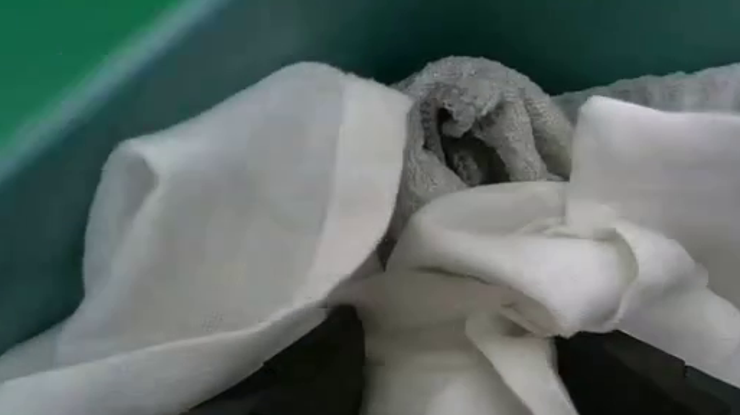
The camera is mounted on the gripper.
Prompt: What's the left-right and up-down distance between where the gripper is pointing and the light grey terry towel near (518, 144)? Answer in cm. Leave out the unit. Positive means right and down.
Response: 1.3, -4.2

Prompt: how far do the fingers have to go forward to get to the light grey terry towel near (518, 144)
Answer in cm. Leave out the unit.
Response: 0.7

